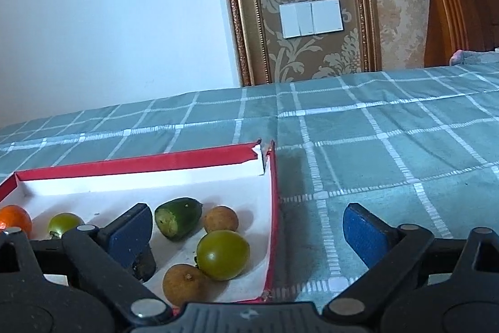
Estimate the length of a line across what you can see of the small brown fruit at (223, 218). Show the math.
True span ~ 2.7 cm
Edge pixels: (202, 219), (238, 218)
Span in pixels = sqrt((238 - 202)**2 + (219 - 218)**2) = 36 px
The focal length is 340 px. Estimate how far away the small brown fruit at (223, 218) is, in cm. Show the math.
Depth = focal length * true span / span in pixels = 340 * 2.7 / 36 = 25.5 cm
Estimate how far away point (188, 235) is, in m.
0.26
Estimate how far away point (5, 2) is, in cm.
73.2
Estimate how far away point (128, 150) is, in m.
0.45
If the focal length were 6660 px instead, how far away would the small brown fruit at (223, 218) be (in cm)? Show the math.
Depth = focal length * true span / span in pixels = 6660 * 2.7 / 36 = 499.5 cm
